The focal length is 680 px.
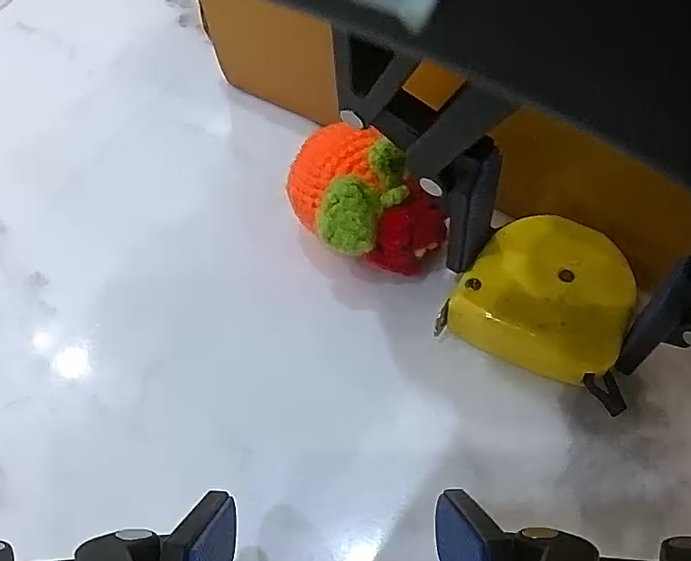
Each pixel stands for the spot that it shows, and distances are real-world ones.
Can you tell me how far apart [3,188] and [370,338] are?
0.195 m

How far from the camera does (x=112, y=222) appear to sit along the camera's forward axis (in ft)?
0.873

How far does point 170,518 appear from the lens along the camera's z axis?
19.5cm

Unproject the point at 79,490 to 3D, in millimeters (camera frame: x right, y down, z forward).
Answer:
(-90, 69, 202)

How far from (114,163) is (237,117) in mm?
60

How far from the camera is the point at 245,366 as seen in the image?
22.4 centimetres

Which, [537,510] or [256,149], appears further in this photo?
[256,149]

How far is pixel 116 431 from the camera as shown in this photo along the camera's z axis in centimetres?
21.4

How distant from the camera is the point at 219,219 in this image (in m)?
0.262

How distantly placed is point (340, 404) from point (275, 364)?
27 mm

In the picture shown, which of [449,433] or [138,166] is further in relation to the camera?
[138,166]

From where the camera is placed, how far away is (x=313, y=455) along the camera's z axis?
0.205m

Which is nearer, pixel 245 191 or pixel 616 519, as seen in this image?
pixel 616 519

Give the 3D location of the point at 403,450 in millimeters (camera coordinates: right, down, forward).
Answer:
(18, 53, 204)

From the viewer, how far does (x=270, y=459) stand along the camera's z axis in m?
0.205

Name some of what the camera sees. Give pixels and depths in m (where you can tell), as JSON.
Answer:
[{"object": "orange box", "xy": [272, 48]}, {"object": "crocheted orange fruit", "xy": [355, 192], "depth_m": 0.192}, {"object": "tape measure", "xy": [544, 293], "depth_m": 0.184}]

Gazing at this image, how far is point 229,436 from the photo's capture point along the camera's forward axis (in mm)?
210

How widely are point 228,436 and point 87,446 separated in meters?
0.051
